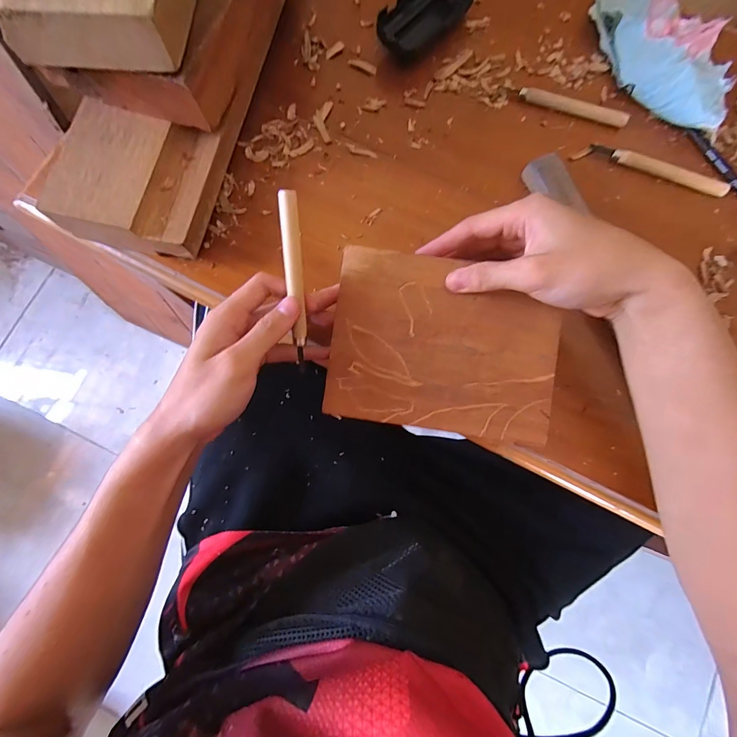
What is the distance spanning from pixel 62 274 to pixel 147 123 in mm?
1014

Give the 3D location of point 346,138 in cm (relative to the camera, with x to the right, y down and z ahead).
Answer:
(-2.1, -22.3, 37.4)

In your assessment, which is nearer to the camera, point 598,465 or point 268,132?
point 598,465

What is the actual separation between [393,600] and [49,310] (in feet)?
4.20

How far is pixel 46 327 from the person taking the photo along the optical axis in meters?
1.08

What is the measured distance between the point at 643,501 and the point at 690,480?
0.229 feet

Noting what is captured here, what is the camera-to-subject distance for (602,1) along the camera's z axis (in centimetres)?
38.0

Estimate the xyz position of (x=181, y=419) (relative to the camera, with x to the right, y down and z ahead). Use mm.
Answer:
(-124, 34, 256)

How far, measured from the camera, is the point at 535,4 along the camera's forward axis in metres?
0.40

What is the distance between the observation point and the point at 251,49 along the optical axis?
0.34 m

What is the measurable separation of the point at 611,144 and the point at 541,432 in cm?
29.3

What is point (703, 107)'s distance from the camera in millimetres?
347

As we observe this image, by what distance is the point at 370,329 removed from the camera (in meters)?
0.29

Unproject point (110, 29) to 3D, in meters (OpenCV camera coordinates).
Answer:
(-0.169, -0.223, 0.253)

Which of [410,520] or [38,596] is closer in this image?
[38,596]

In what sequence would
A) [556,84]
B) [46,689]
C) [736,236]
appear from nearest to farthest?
[46,689]
[736,236]
[556,84]

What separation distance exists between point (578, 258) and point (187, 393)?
26.2 centimetres

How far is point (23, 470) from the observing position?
41.29 inches

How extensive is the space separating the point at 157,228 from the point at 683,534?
45.3 centimetres

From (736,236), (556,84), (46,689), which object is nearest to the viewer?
(46,689)

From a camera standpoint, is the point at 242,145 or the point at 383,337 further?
the point at 242,145

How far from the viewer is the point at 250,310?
276mm

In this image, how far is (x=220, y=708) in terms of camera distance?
22.8cm
